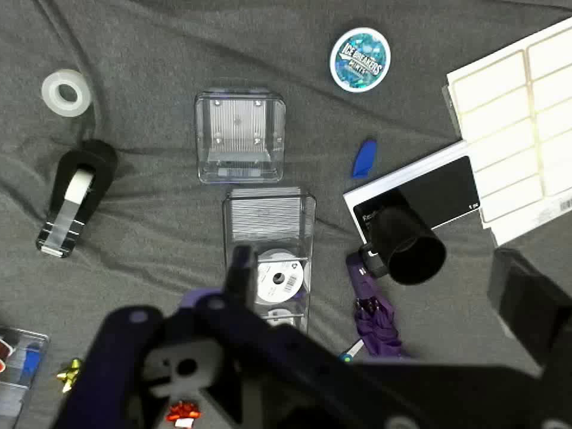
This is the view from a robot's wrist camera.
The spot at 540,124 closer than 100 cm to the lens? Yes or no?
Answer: yes
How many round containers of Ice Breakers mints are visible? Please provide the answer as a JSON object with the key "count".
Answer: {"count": 1}
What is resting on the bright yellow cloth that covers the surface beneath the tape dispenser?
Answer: The cloth is dark grey, not yellow.
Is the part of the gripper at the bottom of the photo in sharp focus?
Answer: No, the gripper at the bottom of the photo appears blurred.
